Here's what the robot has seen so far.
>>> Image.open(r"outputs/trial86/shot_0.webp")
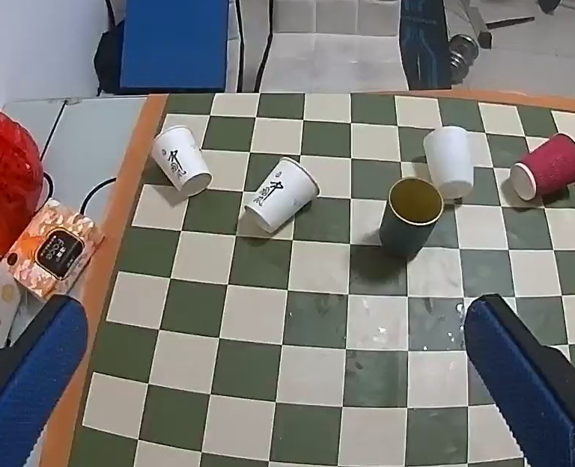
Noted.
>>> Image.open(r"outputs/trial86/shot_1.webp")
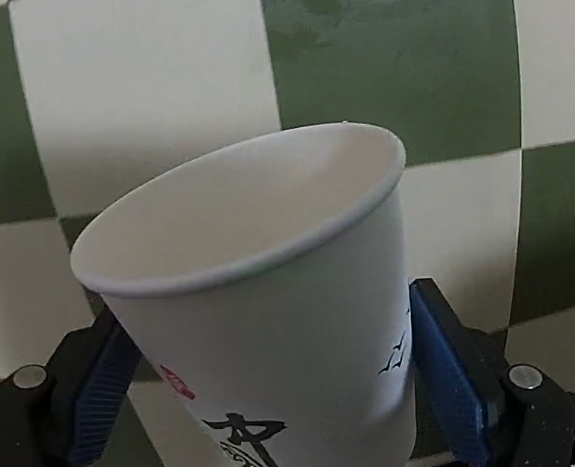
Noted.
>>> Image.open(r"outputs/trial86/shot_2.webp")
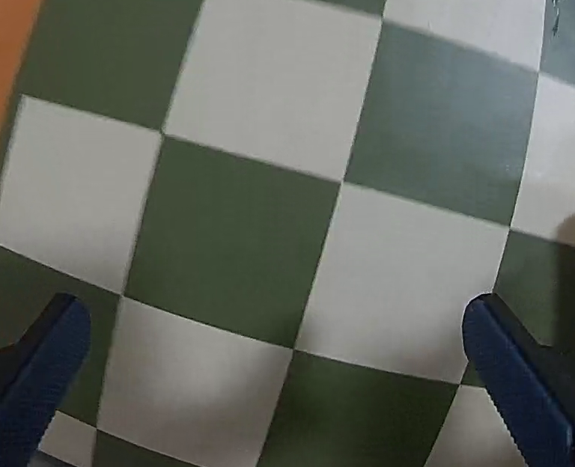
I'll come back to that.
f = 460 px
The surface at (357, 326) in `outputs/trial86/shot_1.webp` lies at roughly eight centimetres from the camera.
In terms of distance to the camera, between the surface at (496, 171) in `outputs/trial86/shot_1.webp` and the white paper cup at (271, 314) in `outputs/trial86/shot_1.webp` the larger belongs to the surface at (496, 171) in `outputs/trial86/shot_1.webp`.
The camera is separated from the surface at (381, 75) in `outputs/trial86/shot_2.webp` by twenty-three centimetres.
